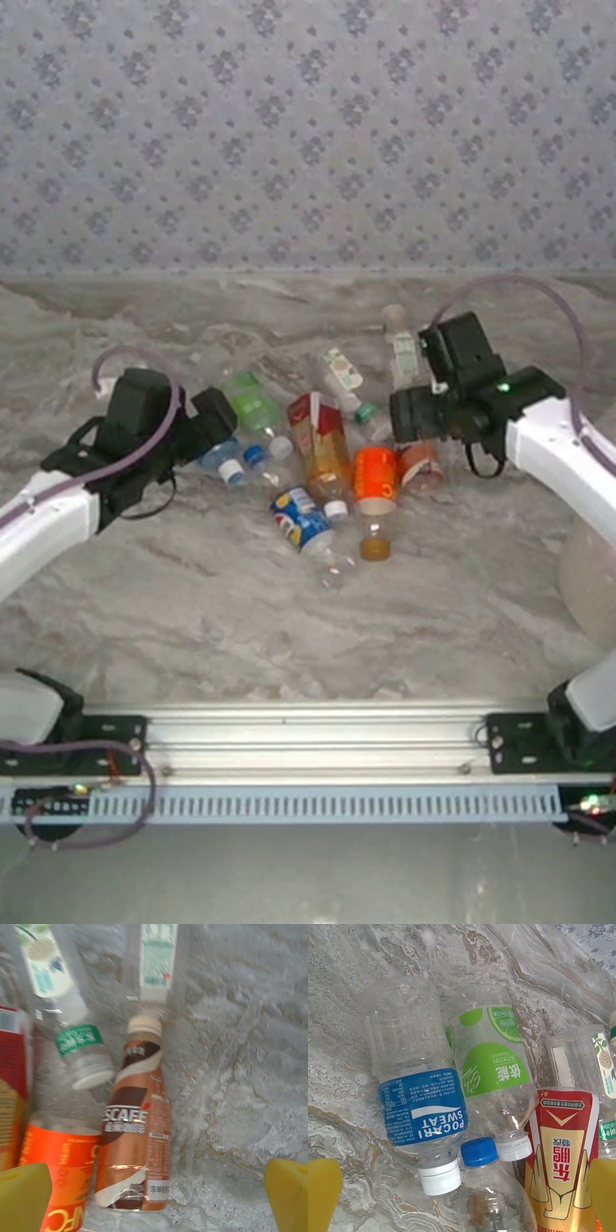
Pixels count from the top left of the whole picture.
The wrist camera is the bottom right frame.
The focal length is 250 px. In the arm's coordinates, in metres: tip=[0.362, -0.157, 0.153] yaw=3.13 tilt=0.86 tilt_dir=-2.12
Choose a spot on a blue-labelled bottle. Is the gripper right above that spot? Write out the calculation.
Blue-labelled bottle: at (422, 1107)
Where the gripper would land: (380, 1157)
Offset right in the picture ≈ 0.012 m
Offset up in the picture ≈ 0.035 m
Picture right, in the arm's axes = (cos(yaw), sin(yaw)) = (cos(3.13), sin(3.13)) = (-1.000, 0.012)
Picture up, in the arm's axes = (-sin(yaw), cos(yaw)) = (-0.012, -1.000)
Move = offset right × picture right + offset up × picture up = 0.012 × (-1.000, 0.012) + 0.035 × (-0.012, -1.000) = (-0.012, -0.035) m
Target = tip + move = (0.362, -0.157) + (-0.012, -0.035) = (0.350, -0.192) m
Distance to move = √((-0.012)² + (-0.035)²) = 0.037 m
Lined up (within 0.02 m)? 0.037 ≥ 0.02, so no
